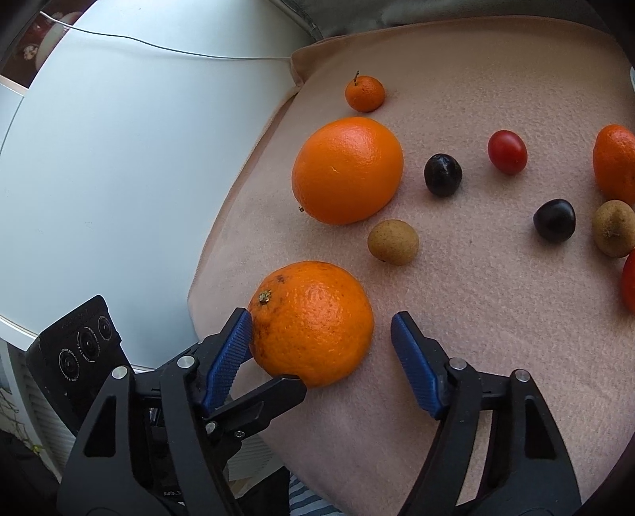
Query: What's the camera's distance to the brown fruit at <393, 241>? Roughly is fine.
Result: 119 millimetres
Query: Judging from the image, how far is the orange at <312, 312> from the brown fruit at <393, 241>? Roughly is fine.
Result: 53 millimetres
Query: how wide would u say the brown fruit at <393, 241> is
Roughly is fine.
Result: 27 millimetres
